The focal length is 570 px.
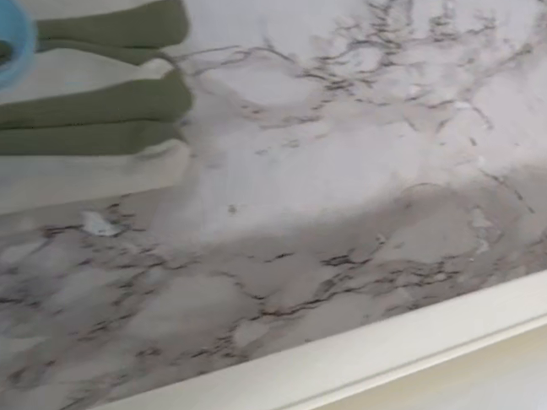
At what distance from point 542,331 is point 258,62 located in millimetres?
197

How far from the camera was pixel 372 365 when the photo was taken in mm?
192

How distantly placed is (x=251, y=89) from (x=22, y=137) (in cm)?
9.8

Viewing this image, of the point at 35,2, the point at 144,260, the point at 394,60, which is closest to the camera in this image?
the point at 144,260

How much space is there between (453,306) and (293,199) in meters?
0.113

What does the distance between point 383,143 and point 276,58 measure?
68 millimetres

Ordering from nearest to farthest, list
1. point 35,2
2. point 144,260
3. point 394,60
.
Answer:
1. point 144,260
2. point 35,2
3. point 394,60

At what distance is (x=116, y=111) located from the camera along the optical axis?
0.947 ft

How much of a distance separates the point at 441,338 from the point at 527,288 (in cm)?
4.4

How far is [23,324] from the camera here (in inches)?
10.37

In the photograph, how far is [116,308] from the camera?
0.269 metres

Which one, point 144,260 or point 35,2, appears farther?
point 35,2

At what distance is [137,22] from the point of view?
31.1 cm

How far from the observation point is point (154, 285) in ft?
0.898

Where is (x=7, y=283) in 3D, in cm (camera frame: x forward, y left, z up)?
(26.9, 9.6, -3.1)

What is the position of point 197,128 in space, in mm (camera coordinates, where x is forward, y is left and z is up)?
(305, 30, 32)

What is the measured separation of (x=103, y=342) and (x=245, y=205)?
0.081 m

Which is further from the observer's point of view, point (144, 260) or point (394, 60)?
point (394, 60)

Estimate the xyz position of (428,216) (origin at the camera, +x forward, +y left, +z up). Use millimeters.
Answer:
(302, -82, -5)

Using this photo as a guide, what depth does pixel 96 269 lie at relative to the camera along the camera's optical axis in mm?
274

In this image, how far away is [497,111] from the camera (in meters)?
0.334

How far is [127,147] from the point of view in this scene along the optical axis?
0.287 m
